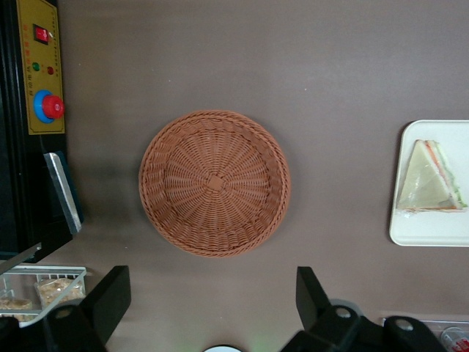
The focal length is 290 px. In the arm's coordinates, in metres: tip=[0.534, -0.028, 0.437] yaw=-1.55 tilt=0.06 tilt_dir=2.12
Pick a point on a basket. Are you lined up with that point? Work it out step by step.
Basket: pixel (214, 182)
Going straight down, the gripper lands at: (240, 164)
Offset right in the picture ≈ -0.054 m
Offset up in the picture ≈ -0.036 m
Picture right, in the arm's axes = (cos(yaw), sin(yaw)) = (cos(-1.55), sin(-1.55)) = (0.021, -1.000)
Picture up, in the arm's axes = (-sin(yaw), cos(yaw)) = (1.000, 0.021)
Move = offset right * picture right + offset up * picture up = -0.054 * (0.021, -1.000) + (-0.036) * (1.000, 0.021) = (-0.037, 0.053) m
Target = tip + move = (0.534, -0.028) + (-0.037, 0.053) = (0.497, 0.025) m
Distance to move = sqrt((-0.037)^2 + 0.053^2) = 0.065 m
Lined up (within 0.02 m)? 0.065 >= 0.02, so no
